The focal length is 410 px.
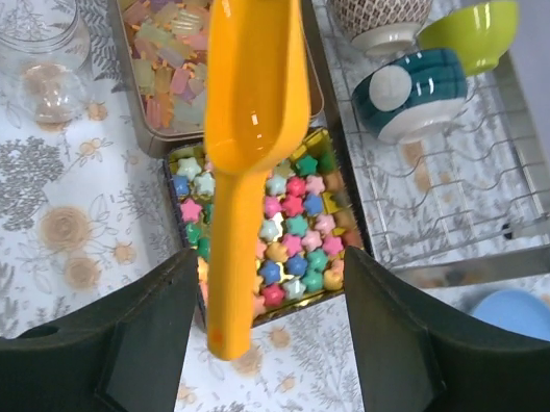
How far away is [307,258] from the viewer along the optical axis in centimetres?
42.9

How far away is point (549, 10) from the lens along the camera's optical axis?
56.1cm

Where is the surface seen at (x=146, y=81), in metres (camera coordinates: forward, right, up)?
(0.405, -0.128, 0.124)

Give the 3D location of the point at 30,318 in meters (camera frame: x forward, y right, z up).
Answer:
(0.336, -0.203, -0.094)

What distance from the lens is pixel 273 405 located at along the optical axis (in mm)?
396

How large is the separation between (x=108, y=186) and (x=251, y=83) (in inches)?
8.64

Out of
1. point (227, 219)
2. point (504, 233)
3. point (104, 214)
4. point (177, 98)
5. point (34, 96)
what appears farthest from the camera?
point (504, 233)

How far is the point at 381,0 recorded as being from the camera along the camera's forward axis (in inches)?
15.50

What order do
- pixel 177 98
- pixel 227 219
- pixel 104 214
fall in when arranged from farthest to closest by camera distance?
pixel 177 98
pixel 104 214
pixel 227 219

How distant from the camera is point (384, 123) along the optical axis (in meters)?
0.403

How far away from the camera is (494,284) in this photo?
1.746ft

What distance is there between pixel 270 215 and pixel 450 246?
0.829 ft

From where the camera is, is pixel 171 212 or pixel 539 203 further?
pixel 539 203

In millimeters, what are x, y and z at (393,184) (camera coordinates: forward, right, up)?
(504, 146, 26)

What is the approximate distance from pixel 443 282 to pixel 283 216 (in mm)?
167

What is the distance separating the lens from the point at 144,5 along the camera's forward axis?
0.420 m

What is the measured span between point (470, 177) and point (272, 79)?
1.436 feet

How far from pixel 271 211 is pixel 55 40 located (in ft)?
0.776

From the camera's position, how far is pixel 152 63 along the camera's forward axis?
410 millimetres

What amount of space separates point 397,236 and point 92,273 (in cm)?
33.6

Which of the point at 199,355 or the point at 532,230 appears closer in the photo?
the point at 199,355

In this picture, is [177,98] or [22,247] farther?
[177,98]

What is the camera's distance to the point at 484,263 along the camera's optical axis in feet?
1.024
